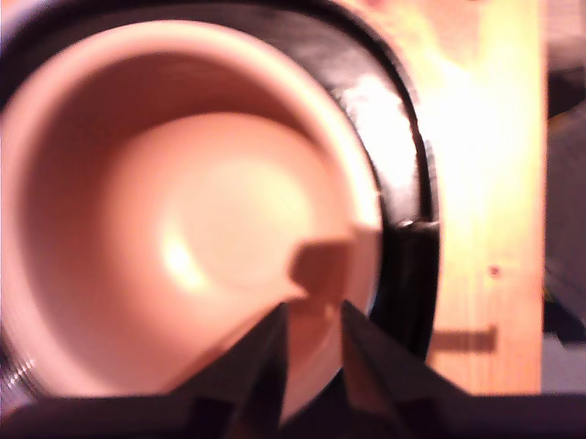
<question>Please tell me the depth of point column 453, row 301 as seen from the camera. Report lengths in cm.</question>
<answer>34.9cm</answer>
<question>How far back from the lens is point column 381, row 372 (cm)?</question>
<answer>8.7cm</answer>
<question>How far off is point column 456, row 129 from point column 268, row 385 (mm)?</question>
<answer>307mm</answer>
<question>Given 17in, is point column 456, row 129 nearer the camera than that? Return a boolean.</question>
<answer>true</answer>
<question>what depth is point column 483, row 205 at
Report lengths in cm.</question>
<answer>34.4cm</answer>
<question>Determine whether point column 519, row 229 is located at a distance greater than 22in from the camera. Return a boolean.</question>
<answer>false</answer>
